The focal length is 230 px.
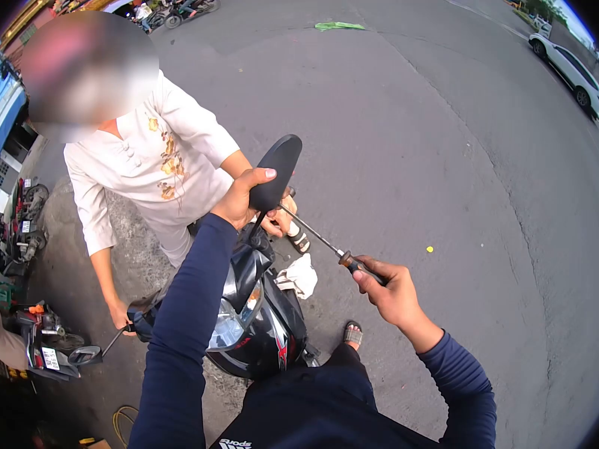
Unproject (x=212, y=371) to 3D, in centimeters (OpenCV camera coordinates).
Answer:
(-54.9, 93.2, 117.3)

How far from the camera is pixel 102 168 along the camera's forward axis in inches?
17.96

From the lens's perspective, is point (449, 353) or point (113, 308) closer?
point (449, 353)

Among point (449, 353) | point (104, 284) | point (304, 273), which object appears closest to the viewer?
point (449, 353)

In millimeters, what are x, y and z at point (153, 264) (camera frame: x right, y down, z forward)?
(-1093, 291, 1456)

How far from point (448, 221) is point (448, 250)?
0.736 ft

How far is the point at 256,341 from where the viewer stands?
0.59 metres

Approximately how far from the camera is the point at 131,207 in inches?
64.62

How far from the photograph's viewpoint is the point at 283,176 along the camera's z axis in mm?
356

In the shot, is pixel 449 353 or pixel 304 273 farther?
pixel 304 273

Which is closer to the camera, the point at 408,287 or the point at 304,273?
the point at 408,287

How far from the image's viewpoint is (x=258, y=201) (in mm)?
360

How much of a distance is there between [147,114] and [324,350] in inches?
56.43

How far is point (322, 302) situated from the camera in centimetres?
136.8

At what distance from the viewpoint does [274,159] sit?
32.4 centimetres

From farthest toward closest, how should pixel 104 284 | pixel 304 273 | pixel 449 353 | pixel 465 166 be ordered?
1. pixel 465 166
2. pixel 304 273
3. pixel 104 284
4. pixel 449 353

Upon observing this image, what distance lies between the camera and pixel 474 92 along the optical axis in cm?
180.6

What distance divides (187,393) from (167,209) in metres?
0.60

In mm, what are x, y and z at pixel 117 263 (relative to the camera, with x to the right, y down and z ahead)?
(-1535, 314, 1488)

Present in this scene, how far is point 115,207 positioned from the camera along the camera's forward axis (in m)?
1.68

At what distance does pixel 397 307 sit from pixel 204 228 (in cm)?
30.6

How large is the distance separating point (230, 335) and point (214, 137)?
49.5 centimetres

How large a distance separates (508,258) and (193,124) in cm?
219.4
